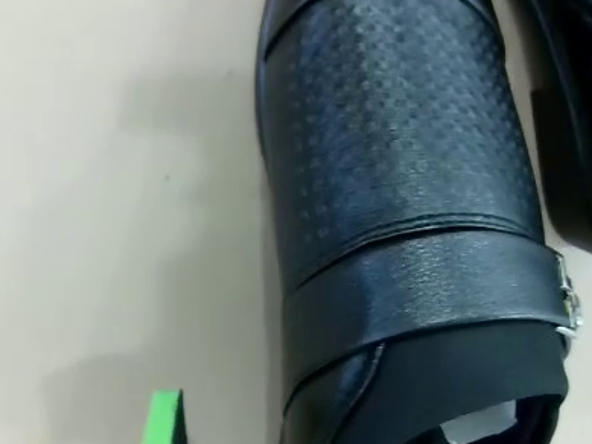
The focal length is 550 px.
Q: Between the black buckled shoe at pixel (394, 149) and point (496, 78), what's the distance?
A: ~47 millimetres.
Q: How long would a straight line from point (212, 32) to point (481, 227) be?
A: ~109 millimetres.
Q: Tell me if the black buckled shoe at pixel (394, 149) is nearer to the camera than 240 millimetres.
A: Yes.
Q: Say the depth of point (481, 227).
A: ~127 millimetres.
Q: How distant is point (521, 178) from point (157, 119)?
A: ~114 millimetres.
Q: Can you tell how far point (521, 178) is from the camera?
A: ~143 millimetres.
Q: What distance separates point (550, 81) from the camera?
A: ~203 millimetres.
